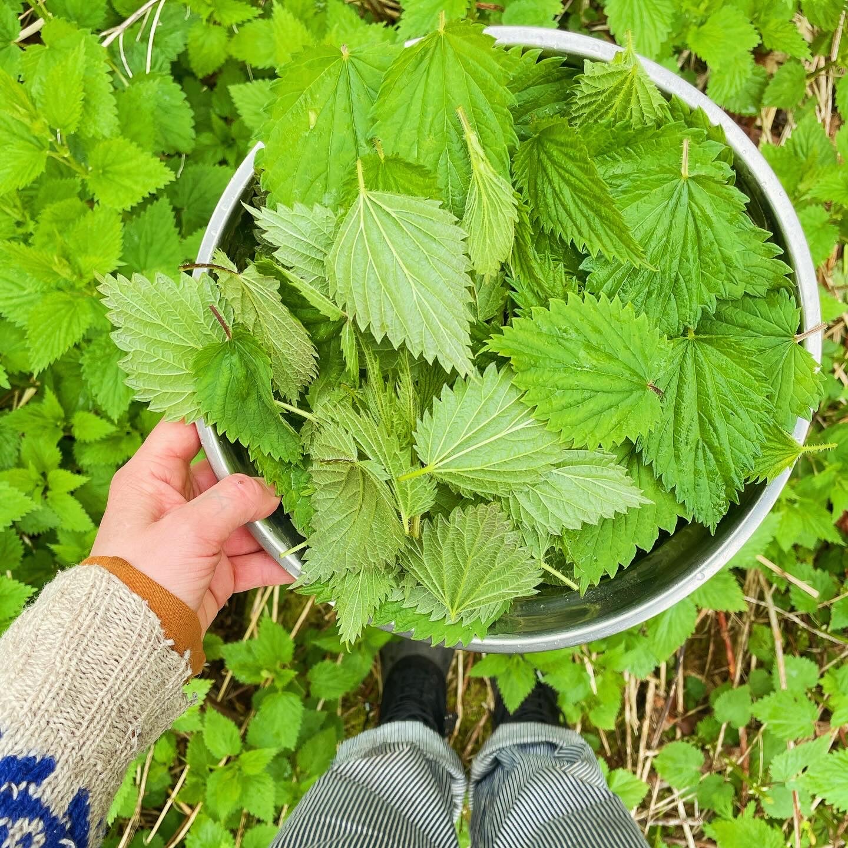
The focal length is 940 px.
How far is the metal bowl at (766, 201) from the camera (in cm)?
38.4
